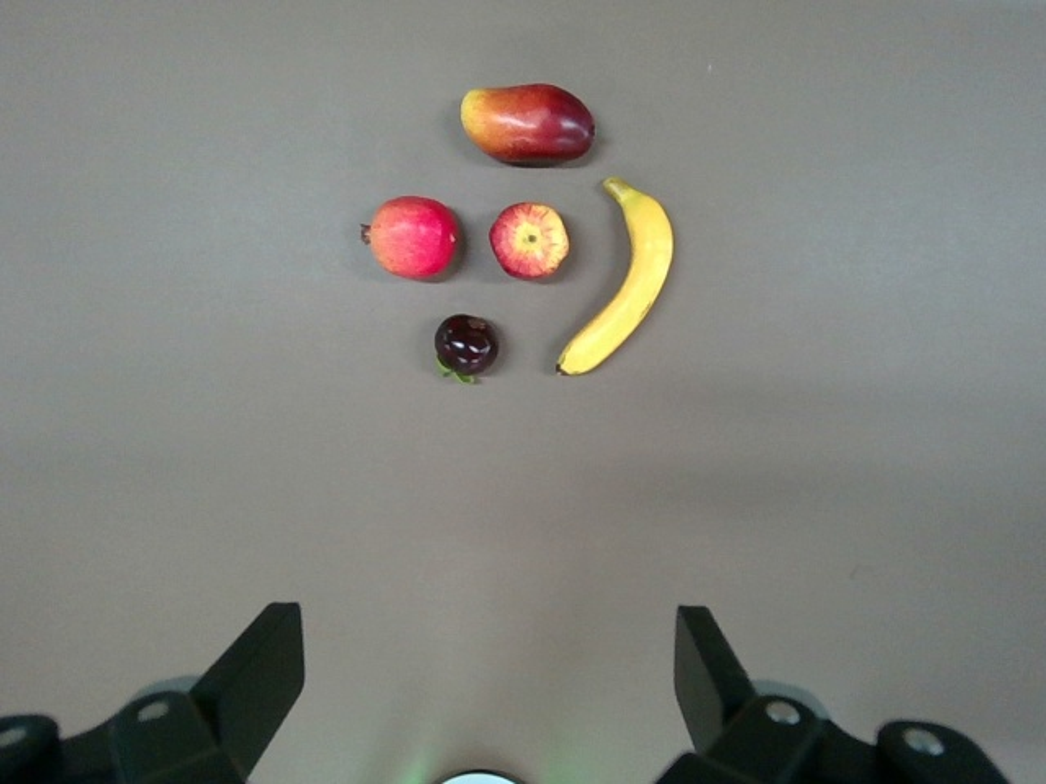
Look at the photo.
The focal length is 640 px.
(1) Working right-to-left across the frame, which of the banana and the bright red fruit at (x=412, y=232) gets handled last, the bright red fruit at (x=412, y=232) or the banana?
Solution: the bright red fruit
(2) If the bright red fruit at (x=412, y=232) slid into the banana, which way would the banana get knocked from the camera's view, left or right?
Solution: right
